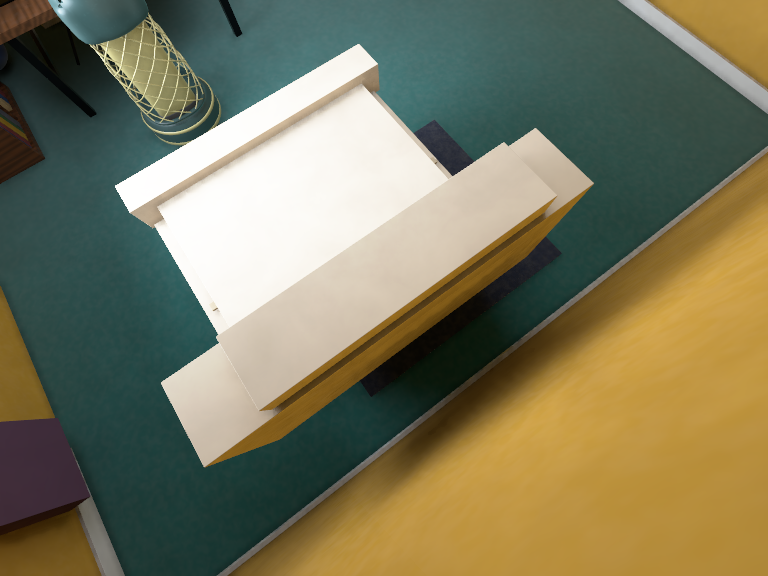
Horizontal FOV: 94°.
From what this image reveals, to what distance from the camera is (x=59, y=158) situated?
9.384 feet

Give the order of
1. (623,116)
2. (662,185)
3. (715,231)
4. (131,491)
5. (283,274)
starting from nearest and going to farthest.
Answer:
(715,231), (283,274), (131,491), (662,185), (623,116)

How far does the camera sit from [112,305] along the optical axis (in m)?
2.491

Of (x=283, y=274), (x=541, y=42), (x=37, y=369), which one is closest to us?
(x=283, y=274)

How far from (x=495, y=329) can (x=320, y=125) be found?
162.3 cm

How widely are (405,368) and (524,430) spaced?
1547mm

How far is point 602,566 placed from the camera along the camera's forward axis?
0.303 metres

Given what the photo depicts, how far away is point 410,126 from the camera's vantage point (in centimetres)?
281.9

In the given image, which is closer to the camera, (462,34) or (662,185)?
(662,185)

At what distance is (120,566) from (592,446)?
2716 millimetres

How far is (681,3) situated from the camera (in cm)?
279.0

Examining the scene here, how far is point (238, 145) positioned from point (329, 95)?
565 mm

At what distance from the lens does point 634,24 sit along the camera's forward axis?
3025mm

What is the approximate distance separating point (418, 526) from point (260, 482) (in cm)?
181.1

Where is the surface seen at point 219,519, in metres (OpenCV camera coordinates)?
(-0.954, 1.343, 2.092)

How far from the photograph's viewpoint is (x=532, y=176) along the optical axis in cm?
109.4

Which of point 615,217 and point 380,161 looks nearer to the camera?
point 380,161

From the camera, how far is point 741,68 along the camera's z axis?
8.929 feet

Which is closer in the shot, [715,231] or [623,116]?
[715,231]

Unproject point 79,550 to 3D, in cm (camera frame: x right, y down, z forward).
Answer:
(-162.0, 139.7, 191.8)

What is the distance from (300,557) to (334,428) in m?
1.083

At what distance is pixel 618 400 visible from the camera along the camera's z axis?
572 millimetres

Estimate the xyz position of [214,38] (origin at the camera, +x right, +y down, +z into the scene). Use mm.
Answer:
(-1487, -2188, 3162)
